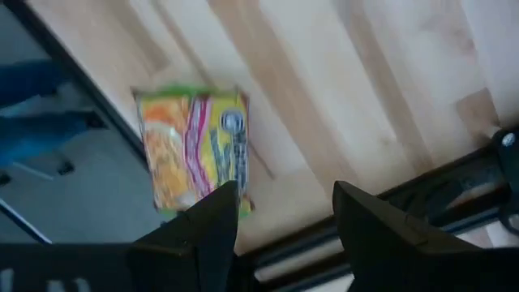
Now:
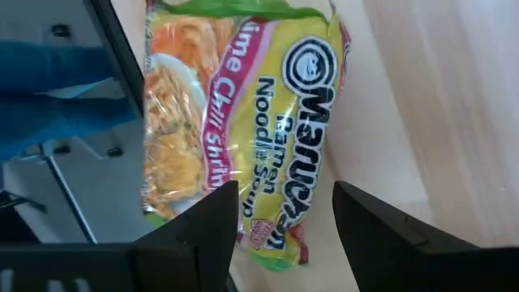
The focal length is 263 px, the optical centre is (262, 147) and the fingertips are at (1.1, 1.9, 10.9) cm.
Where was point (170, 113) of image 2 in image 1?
[163, 152]
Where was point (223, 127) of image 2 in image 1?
[196, 155]
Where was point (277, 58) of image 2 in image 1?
[216, 118]
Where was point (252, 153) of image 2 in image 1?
[214, 164]
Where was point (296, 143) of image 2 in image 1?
[234, 154]
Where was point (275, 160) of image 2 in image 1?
[226, 164]
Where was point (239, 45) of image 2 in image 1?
[195, 112]
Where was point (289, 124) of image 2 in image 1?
[229, 146]
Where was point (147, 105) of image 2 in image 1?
[147, 150]
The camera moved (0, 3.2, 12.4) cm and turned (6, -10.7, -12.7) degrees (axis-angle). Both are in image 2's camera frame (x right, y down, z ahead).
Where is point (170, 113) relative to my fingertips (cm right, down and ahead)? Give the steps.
In image 1: (163, 152)
Lens distortion: small
Corrected for the turn = (163, 152) rotated by (-6, 10.7, 12.7) degrees = (214, 163)
Disparity in y = 163 − 113 = 50 px
Pixels from centre = 163 − 147 = 16 px
Depth = (focal length × move down − pixels from centre × move ahead) ÷ disparity = (263 × 3.2 − 16 × 12.4) ÷ 50 = (841.6 − 198.4) ÷ 50 = 643.2 ÷ 50 = 12.9 cm
Right of the camera = (x − centre x) × depth ÷ focal length = (170 − 262) × 12.9 ÷ 263 = -4.5 cm
Down from the camera = (y − centre y) × depth ÷ focal length = (113 − 147) × 12.9 ÷ 263 = -1.7 cm
Offset = (right, down, depth) − fingertips = (-4.5, -1.7, 12.9) − (1.1, 1.9, 10.9) = (-5.6, -3.6, 2.0) cm
If I closed now, would that point be between the fingertips? no
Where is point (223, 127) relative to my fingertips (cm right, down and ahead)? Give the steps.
In image 1: (196, 155)
Lens distortion: small
Corrected for the turn = (196, 155) rotated by (-6, 10.7, 12.7) degrees = (243, 173)
Disparity in y = 173 − 127 = 46 px
Pixels from centre = 173 − 147 = 26 px
Depth = (focal length × move down − pixels from centre × move ahead) ÷ disparity = (263 × 3.2 − 26 × 12.4) ÷ 46 = (841.6 − 322.4) ÷ 46 = 519.2 ÷ 46 = 11.3 cm
Right of the camera = (x − centre x) × depth ÷ focal length = (223 − 262) × 11.3 ÷ 263 = -1.7 cm
Down from the camera = (y − centre y) × depth ÷ focal length = (127 − 147) × 11.3 ÷ 263 = -0.9 cm
Offset = (right, down, depth) − fingertips = (-1.7, -0.9, 11.3) − (1.1, 1.9, 10.9) = (-2.8, -2.8, 0.4) cm
If I closed now, would that point be between the fingertips? no
